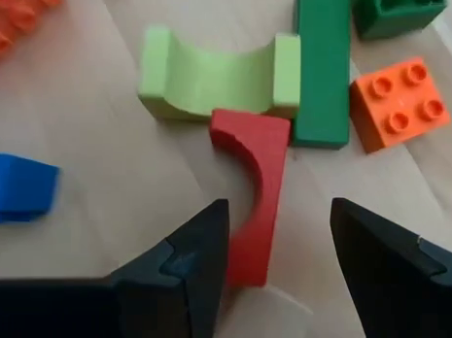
For the fingers to line up with the red arched block at x=256, y=207, the hand should shift 9 millimetres left.
To be level with the red arched block at x=256, y=207, the gripper must still advance 8 millimetres.
